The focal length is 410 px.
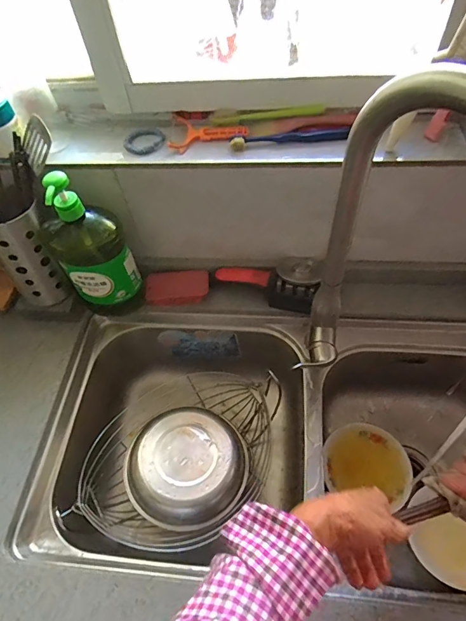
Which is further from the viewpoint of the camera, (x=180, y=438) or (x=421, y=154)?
(x=180, y=438)

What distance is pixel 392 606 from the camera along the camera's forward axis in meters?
0.47

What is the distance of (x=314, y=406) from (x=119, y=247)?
0.40 m

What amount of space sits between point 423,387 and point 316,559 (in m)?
0.52

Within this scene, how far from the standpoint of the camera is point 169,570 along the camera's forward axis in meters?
0.53

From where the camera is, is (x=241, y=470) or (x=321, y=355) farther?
(x=241, y=470)

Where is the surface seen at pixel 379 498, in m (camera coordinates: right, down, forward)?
(0.147, 0.189, 0.408)

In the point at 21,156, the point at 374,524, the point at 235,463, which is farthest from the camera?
the point at 235,463

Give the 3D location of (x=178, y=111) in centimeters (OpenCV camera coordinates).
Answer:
(-8.4, -30.4, 61.9)

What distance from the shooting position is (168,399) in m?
0.84

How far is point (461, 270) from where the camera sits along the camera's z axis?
67.1 centimetres

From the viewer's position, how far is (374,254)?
0.69 meters

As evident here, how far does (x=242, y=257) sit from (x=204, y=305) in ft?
0.36

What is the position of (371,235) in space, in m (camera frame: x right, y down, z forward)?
(0.219, -0.118, 0.642)

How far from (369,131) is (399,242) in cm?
33.9

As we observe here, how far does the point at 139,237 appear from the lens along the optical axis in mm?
703

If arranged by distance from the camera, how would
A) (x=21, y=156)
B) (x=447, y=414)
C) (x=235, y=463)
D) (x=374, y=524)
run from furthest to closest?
(x=447, y=414) → (x=235, y=463) → (x=21, y=156) → (x=374, y=524)

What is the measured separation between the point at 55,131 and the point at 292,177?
37.5cm

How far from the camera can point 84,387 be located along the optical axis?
70.3 centimetres

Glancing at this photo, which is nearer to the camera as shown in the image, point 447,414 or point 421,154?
point 421,154

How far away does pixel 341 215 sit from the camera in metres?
0.45

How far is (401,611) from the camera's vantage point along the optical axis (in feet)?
1.53

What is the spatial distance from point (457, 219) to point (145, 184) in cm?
46.4
